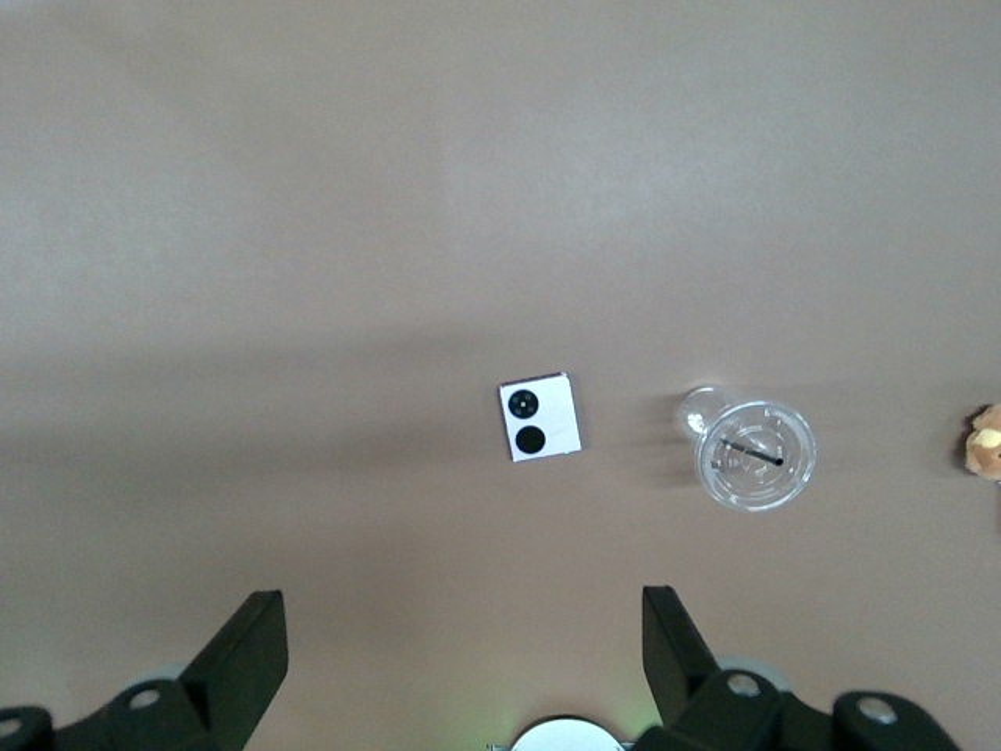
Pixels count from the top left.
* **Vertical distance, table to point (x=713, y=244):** 0.0 centimetres.
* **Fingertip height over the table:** 48.1 centimetres.
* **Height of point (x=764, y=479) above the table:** 13.6 centimetres.
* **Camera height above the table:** 62.8 centimetres.
